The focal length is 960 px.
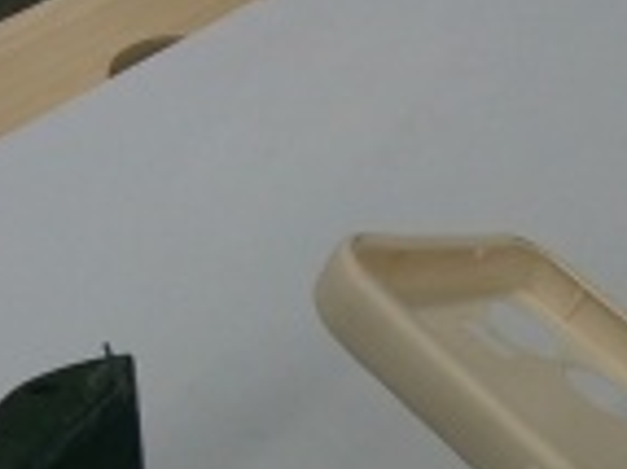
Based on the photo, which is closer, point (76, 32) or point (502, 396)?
point (502, 396)

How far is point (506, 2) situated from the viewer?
1.436 feet

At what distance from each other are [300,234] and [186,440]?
90mm

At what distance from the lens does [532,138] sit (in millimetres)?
369

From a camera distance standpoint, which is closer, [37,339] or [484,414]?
[484,414]

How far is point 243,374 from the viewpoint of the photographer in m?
0.293

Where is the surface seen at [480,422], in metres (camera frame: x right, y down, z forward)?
(0.024, 0.027, 0.132)

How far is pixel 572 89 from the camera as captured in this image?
1.283 feet

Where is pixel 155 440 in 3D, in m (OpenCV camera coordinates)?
(-0.045, 0.060, 0.278)

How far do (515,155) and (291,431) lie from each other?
14.8 centimetres

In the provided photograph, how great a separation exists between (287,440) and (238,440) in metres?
0.014

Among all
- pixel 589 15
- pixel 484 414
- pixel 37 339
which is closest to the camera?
pixel 484 414

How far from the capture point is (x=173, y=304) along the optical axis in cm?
31.5

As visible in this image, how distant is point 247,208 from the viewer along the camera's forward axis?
0.347 meters

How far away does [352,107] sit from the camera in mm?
387

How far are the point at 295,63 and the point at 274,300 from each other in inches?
5.22

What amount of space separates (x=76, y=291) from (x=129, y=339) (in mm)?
29

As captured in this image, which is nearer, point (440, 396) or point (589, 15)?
point (440, 396)

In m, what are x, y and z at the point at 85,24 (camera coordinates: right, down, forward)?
(-0.105, -0.097, 0.475)

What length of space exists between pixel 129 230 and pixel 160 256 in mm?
18

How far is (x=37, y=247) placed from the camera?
33.6 cm

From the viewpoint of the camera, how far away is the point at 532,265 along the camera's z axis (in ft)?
0.645

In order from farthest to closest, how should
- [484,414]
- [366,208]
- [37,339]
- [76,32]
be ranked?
1. [76,32]
2. [366,208]
3. [37,339]
4. [484,414]
